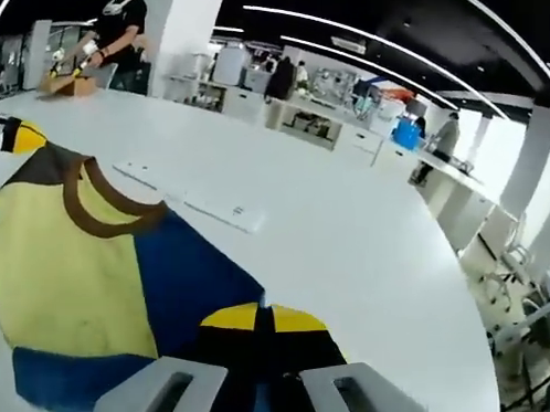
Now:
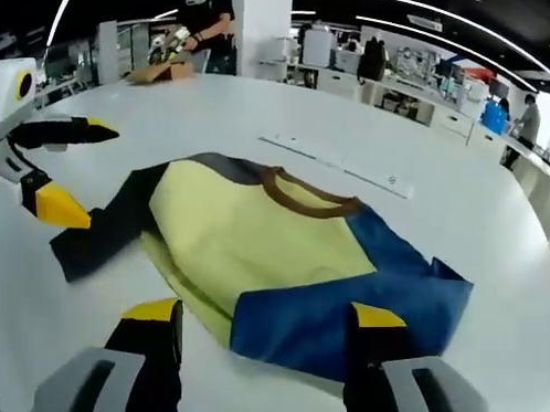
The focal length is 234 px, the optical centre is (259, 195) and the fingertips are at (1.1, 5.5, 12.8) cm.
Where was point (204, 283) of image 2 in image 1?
[4, 329]
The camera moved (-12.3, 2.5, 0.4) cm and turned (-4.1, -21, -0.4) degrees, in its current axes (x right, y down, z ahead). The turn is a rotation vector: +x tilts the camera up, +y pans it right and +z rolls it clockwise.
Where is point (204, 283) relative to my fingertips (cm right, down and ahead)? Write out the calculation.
Same point in image 1: (4, 329)
Lens distortion: too large to triangulate
Depth by eye ≈ 17.6 cm
Right of the camera ≈ -4.4 cm
Down from the camera ≈ 7.1 cm
From the fingertips = (right, down, depth) - fingertips = (-4.4, 7.1, 17.6) - (1.1, 5.5, 12.8) = (-5.5, 1.6, 4.8) cm
Between the fingers? no
